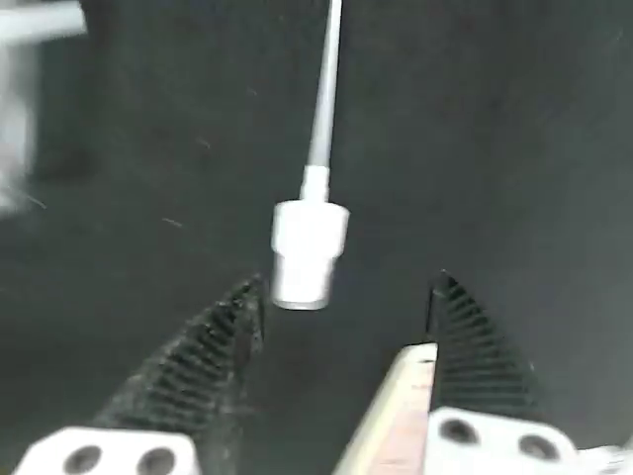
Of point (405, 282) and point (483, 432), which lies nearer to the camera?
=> Point (483, 432)
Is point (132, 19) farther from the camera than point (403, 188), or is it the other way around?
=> Point (403, 188)
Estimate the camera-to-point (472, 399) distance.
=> 0.085 m
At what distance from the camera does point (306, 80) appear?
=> 0.165 m
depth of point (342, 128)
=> 0.176 m
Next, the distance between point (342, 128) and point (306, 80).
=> 0.023 m
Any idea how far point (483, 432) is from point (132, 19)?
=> 0.148 m
